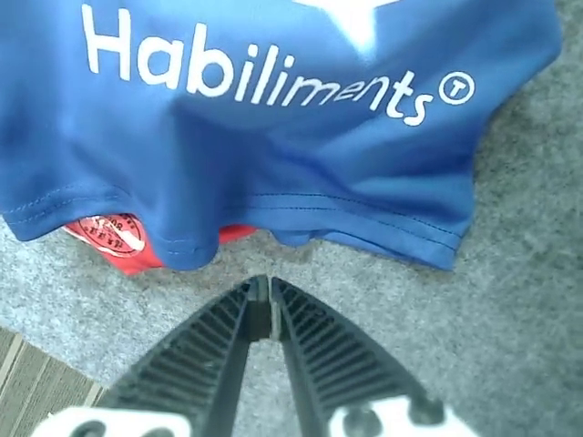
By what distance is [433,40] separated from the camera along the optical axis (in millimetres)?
144

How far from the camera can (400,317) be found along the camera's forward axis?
0.693ft

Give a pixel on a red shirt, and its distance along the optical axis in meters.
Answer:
(105, 235), 0.200 meters

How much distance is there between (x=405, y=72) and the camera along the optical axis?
0.521ft

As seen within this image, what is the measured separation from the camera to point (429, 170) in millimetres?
185

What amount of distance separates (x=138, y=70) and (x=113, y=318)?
16.1 centimetres

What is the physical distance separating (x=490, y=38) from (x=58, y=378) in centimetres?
125.3

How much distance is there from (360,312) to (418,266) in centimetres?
3.8

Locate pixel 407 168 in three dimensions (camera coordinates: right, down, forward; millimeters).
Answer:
(52, -22, 181)

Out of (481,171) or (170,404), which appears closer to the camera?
(170,404)

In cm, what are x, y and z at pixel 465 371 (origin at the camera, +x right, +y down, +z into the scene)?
(9.0, 7.8, 21.1)

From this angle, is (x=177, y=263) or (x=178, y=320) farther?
(x=178, y=320)

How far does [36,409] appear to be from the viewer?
1.102 metres

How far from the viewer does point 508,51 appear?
0.150 m

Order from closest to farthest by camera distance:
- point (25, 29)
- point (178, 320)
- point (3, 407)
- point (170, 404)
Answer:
point (170, 404)
point (25, 29)
point (178, 320)
point (3, 407)

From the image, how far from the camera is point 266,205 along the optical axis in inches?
7.26

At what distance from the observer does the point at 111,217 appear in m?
0.197

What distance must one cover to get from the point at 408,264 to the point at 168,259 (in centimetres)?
11.7

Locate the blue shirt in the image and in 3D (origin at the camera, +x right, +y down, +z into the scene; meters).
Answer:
[274, 137], at (-0.006, -0.033, 0.164)
